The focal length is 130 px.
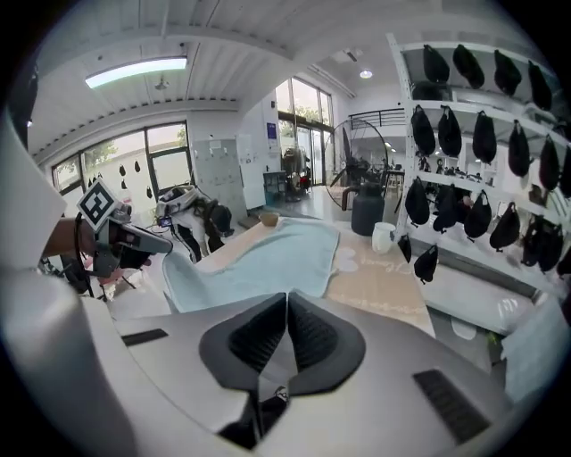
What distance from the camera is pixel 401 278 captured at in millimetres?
293

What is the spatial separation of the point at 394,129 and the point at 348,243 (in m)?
6.980

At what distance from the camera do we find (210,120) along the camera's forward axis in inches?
92.33

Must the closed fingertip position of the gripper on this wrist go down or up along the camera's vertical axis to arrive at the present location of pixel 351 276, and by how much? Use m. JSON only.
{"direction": "down", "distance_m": 0.086}

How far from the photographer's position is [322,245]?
0.499 meters

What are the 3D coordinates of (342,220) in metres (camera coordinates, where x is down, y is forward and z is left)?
(-0.083, 1.953, -0.822)

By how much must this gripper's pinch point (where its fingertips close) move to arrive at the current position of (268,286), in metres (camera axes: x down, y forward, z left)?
(0.101, 0.217, 0.041)

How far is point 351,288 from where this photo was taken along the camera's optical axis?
303 mm

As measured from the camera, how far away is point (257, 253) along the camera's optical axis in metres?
0.474

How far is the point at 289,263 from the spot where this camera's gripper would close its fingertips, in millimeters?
312

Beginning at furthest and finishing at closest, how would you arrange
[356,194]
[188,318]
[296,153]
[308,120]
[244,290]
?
[308,120] > [296,153] > [356,194] > [244,290] > [188,318]

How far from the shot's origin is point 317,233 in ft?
1.980

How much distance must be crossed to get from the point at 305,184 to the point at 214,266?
4.358 m

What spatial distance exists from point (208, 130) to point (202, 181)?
4.214 ft

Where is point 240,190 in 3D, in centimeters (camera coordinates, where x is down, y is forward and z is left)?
(-80.7, 287.5, 106.7)

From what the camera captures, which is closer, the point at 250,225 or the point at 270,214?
the point at 270,214

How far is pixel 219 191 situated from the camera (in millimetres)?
2593

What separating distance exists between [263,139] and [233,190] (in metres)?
1.749

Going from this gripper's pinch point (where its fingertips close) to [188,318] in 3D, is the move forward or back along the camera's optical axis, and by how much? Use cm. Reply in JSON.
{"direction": "back", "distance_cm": 5.2}

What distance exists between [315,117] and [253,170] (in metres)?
3.948

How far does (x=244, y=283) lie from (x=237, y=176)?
2889mm

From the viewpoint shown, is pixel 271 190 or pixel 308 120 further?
pixel 308 120

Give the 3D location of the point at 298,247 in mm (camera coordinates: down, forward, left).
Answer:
(80, 497, -39)

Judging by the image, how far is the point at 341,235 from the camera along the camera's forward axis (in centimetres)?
56.7

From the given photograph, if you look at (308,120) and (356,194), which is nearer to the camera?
(356,194)

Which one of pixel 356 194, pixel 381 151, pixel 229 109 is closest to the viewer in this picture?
pixel 356 194

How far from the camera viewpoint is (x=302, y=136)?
173.74 inches
